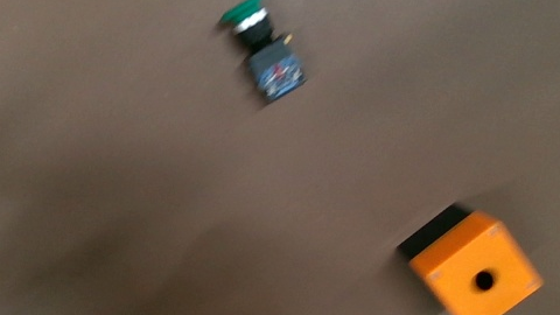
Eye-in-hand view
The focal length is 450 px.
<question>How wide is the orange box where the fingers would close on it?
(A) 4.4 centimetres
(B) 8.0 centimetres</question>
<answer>B</answer>
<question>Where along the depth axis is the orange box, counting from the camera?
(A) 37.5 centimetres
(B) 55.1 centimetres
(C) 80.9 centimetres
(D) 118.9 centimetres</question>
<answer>A</answer>
